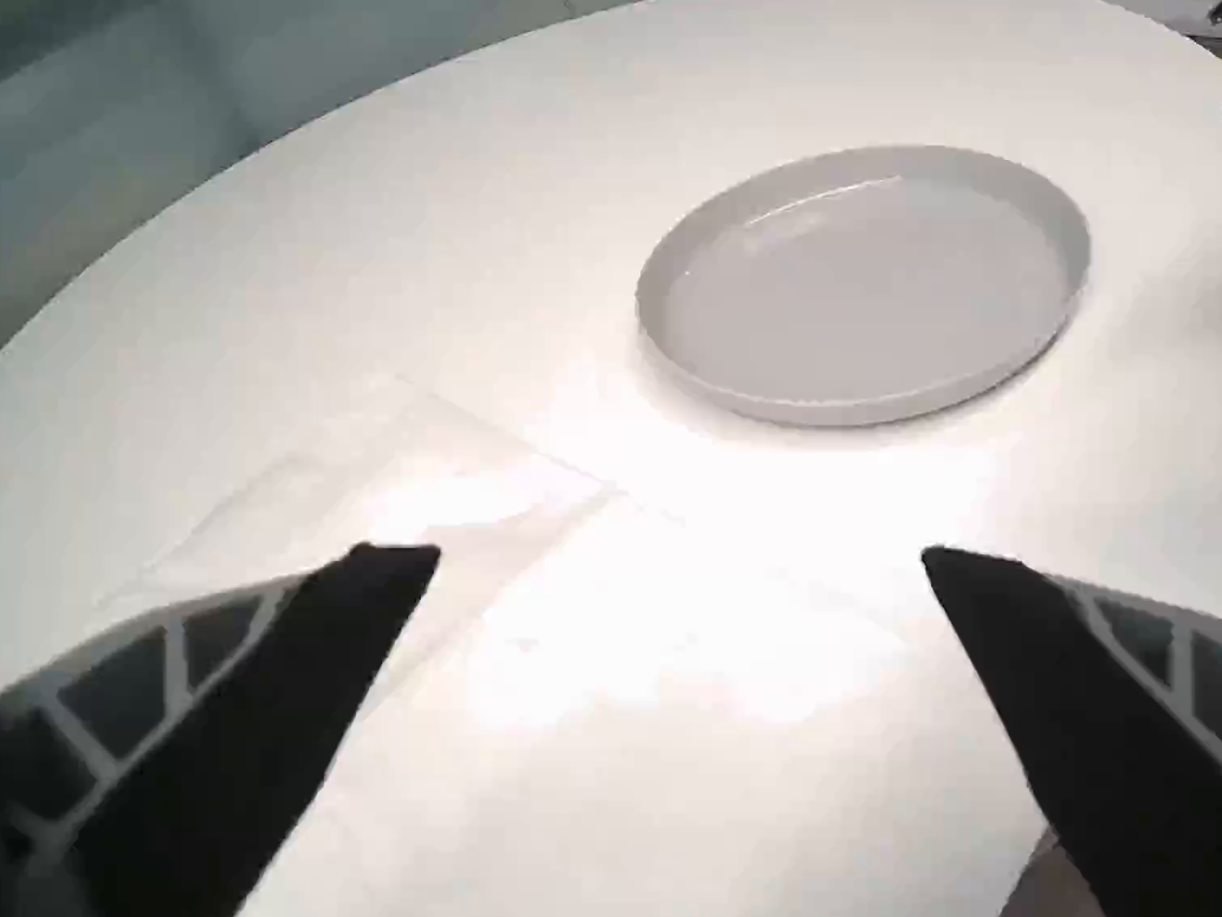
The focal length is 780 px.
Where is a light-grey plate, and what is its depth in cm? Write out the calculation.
Pixel: (854, 285)
Edge pixels: (637, 305), (1087, 268)
Apparent span = √((1087 − 637)² + (305 − 268)²) = 452 px
Physical span ≈ 18.1 cm
Depth = focal length × physical span ÷ apparent span = 780 × 18.1 ÷ 452 = 31.2 cm
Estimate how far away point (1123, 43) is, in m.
0.463
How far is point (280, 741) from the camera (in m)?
0.076
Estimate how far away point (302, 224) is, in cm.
57.7
